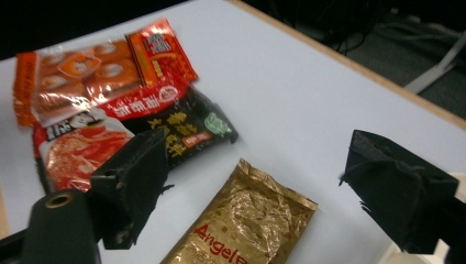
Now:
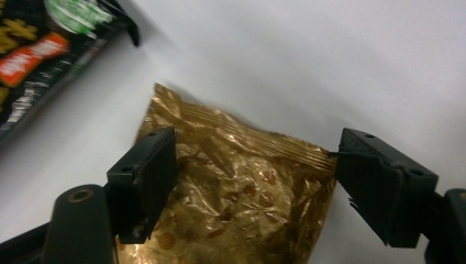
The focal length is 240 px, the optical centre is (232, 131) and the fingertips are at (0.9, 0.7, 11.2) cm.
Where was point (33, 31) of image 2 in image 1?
[195, 129]
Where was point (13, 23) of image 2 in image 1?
[188, 125]
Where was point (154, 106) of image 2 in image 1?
[237, 168]
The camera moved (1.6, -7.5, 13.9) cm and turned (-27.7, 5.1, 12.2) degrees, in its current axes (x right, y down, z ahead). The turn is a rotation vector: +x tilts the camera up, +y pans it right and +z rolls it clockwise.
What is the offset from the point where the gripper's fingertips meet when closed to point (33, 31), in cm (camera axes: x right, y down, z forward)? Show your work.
Same point in image 1: (195, 129)
Lens distortion: small
Without the rotation = (195, 129) rotated by (27.7, -5.1, -12.2) degrees = (153, 14)
Parallax in x = 153 - 33 = 120 px
Pixels from centre = 153 - 232 = -79 px
Depth = (focal length * move right - pixels from centre * move ahead) / parallax = (240 * 1.6 - (-79) * 13.9) / 120 = (384 - (-1098.1)) / 120 = 1482.1 / 120 = 12.4 cm
Right of the camera = (x - centre x) * depth / focal length = (33 - 232) * 12.4 / 240 = -10.3 cm
Down from the camera = (y - centre y) * depth / focal length = (31 - 131) * 12.4 / 240 = -5.2 cm
Offset = (right, down, depth) - fingertips = (-10.3, -5.2, 12.4) - (0.9, 0.7, 11.2) = (-11.2, -5.9, 1.2) cm
Between the fingers? no
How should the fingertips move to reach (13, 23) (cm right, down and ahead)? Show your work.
Same point in image 1: (188, 125)
Lens distortion: small
Without the rotation = (188, 125) rotated by (27.7, -5.1, -12.2) degrees = (144, 11)
Parallax in x = 144 - 13 = 131 px
Pixels from centre = 144 - 232 = -88 px
Depth = (focal length * move right - pixels from centre * move ahead) / parallax = (240 * 1.6 - (-88) * 13.9) / 131 = (384 - (-1223.2)) / 131 = 1607.2 / 131 = 12.3 cm
Right of the camera = (x - centre x) * depth / focal length = (13 - 232) * 12.3 / 240 = -11.2 cm
Down from the camera = (y - centre y) * depth / focal length = (23 - 131) * 12.3 / 240 = -5.5 cm
Offset = (right, down, depth) - fingertips = (-11.2, -5.5, 12.3) - (0.9, 0.7, 11.2) = (-12.1, -6.2, 1.1) cm
Between the fingers? no
